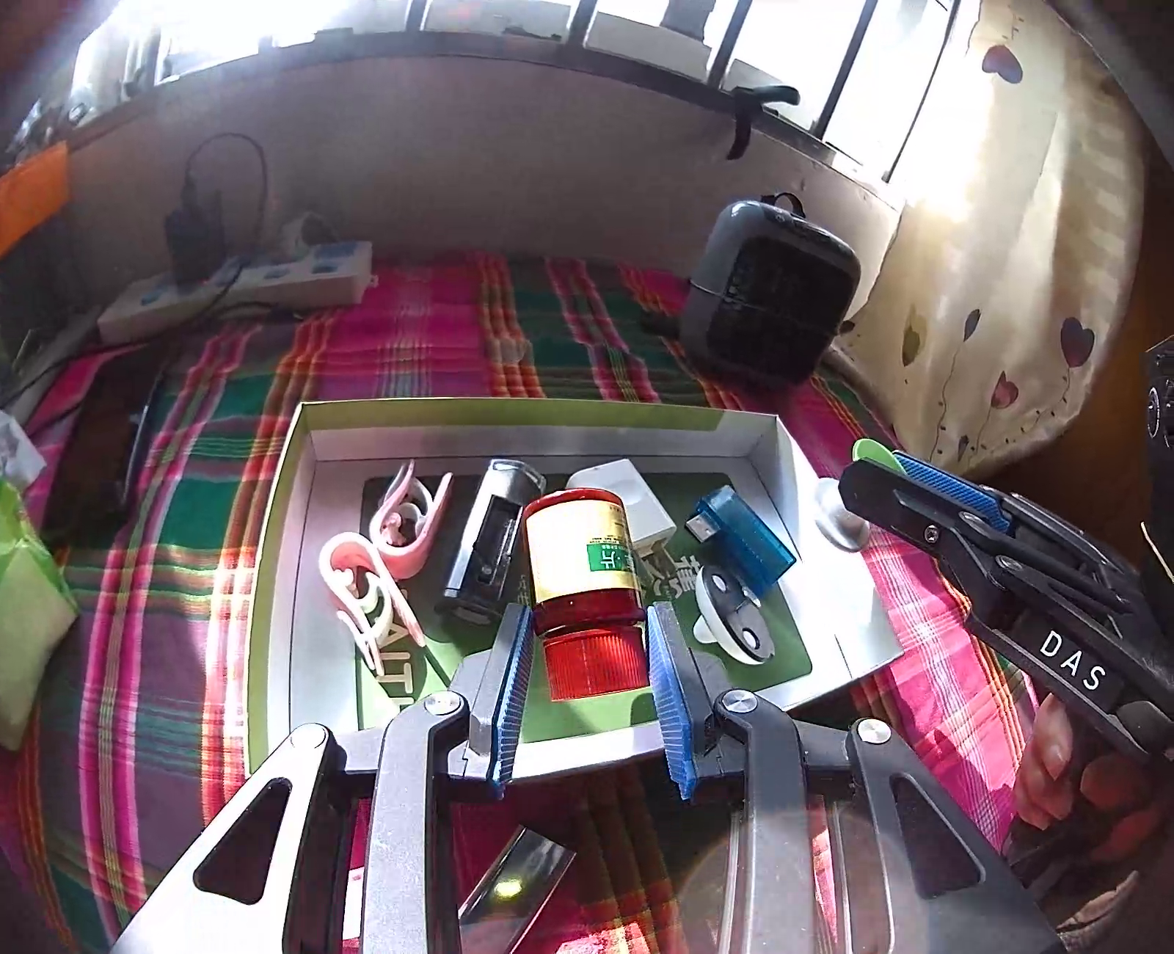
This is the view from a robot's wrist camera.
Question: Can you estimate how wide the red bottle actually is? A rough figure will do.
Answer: roughly 1 inch

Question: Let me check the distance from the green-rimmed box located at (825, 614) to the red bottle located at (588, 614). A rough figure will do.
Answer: roughly 6 inches

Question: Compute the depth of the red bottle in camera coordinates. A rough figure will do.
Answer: roughly 4 inches

